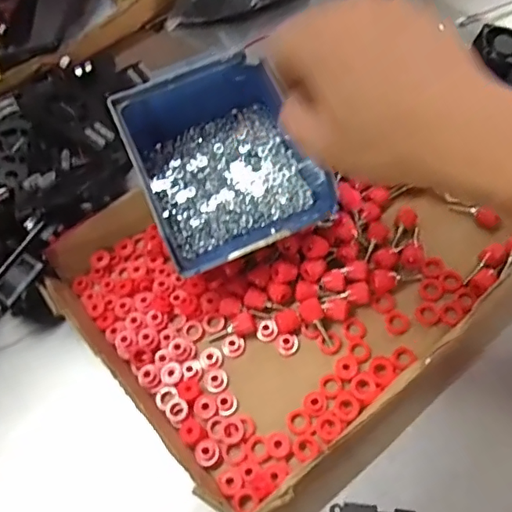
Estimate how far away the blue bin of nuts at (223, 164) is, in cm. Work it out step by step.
Edges: (189, 66), (263, 247)
Physical span ~ 14.3 cm
Span in the image = sqrt((263 - 189)**2 + (247 - 66)**2) = 196 px
Focal length ~ 530 px
Depth = focal length * physical span / span in the image = 530 * 14.3 / 196 = 38.7 cm
